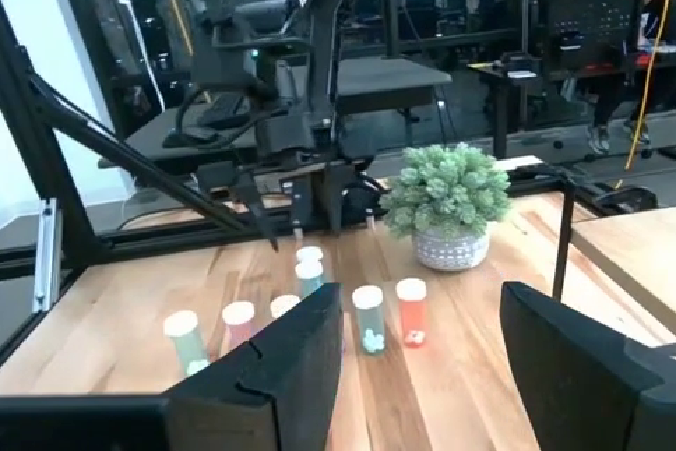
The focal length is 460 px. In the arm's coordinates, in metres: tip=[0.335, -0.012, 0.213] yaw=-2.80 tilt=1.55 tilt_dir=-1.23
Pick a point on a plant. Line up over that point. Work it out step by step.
Plant: at (447, 198)
Going straight down, the gripper lands: below the image
Offset right in the image ≈ 0.045 m
Offset up in the image ≈ 0.357 m
Image right, in the arm's axes = (cos(yaw), sin(yaw)) = (cos(-2.80), sin(-2.80)) = (-0.942, -0.335)
Image up, in the arm's axes = (-sin(yaw), cos(yaw)) = (0.335, -0.942)
Move = offset right × image right + offset up × image up = 0.045 × (-0.942, -0.335) + 0.357 × (0.335, -0.942) = (0.077, -0.351) m
New position = tip + move = (0.335, -0.012) + (0.077, -0.351) = (0.412, -0.363) m
Distance to move = √(0.077² + (-0.351)²) = 0.359 m
Lined up before moving (within 0.02 m)? 0.359 ≥ 0.02, so no
